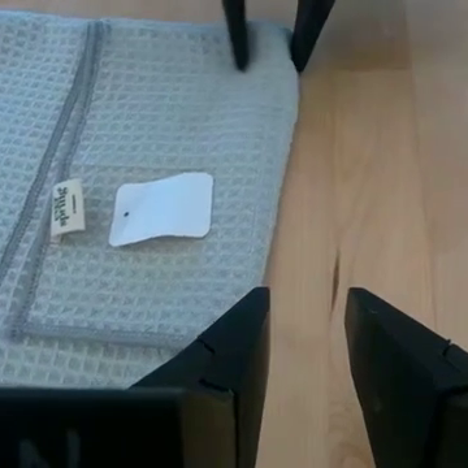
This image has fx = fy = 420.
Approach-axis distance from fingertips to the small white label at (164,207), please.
11.0 cm
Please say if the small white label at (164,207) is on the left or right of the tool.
left
